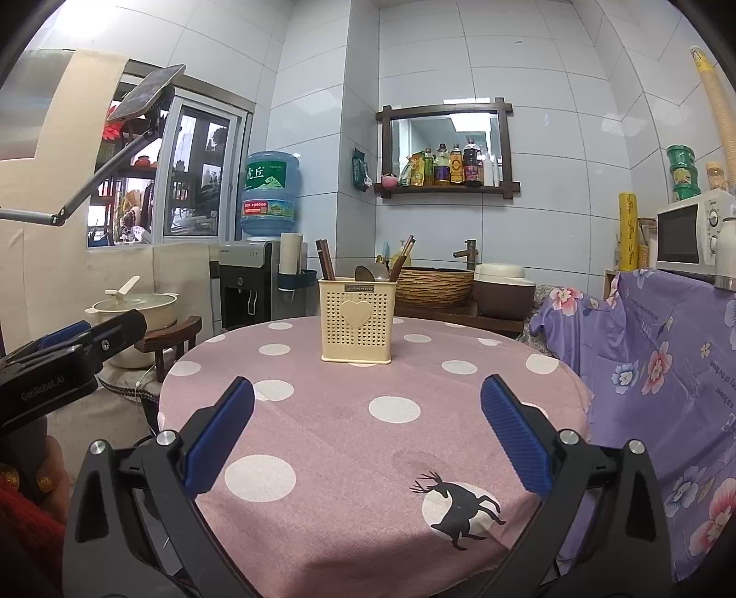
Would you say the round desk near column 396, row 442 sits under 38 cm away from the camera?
Yes
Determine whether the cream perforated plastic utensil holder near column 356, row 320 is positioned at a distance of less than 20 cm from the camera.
No
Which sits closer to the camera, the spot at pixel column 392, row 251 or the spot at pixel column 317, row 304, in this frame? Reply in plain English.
The nearer one is the spot at pixel column 317, row 304.
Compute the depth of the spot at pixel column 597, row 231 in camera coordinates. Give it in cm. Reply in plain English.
103.0 cm, roughly.
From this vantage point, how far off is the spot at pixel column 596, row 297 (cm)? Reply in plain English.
The camera is 107.4 cm from the spot at pixel column 596, row 297.
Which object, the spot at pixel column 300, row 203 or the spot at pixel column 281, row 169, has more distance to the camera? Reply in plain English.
The spot at pixel column 300, row 203 is further away.
